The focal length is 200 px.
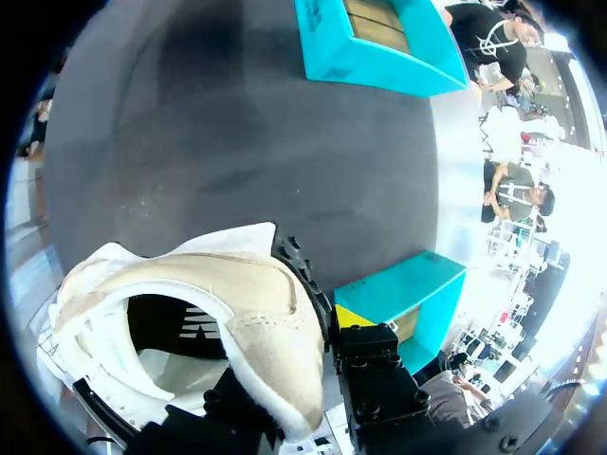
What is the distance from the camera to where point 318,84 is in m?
0.277

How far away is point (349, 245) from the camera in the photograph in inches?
15.34

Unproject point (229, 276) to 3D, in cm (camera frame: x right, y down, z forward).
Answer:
(-3.8, 1.8, 7.8)

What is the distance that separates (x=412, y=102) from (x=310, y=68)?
259 millimetres

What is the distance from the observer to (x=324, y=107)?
295mm

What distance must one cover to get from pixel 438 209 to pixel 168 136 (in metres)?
0.625

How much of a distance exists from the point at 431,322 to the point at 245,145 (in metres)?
0.679

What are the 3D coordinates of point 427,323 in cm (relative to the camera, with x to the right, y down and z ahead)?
(36.0, 29.7, 53.4)

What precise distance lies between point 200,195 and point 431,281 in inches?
17.97

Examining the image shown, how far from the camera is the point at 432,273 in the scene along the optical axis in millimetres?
387

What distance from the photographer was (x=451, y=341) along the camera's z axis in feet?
10.888

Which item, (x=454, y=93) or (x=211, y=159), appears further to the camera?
(x=454, y=93)

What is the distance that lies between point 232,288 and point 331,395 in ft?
2.509

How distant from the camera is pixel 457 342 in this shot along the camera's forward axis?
11.549 ft

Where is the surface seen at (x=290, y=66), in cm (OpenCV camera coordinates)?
(-4.5, -28.3, 25.0)

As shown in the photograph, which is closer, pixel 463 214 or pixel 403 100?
pixel 403 100

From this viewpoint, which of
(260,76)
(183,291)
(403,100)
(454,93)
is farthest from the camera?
(454,93)

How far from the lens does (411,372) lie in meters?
0.472

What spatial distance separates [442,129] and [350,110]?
0.305 meters

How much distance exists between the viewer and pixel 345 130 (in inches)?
12.62

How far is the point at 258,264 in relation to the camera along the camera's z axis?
3.67 inches

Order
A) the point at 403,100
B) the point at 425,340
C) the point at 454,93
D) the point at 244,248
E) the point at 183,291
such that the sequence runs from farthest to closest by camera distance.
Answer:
the point at 425,340 → the point at 454,93 → the point at 403,100 → the point at 244,248 → the point at 183,291

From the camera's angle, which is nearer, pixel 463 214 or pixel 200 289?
pixel 200 289
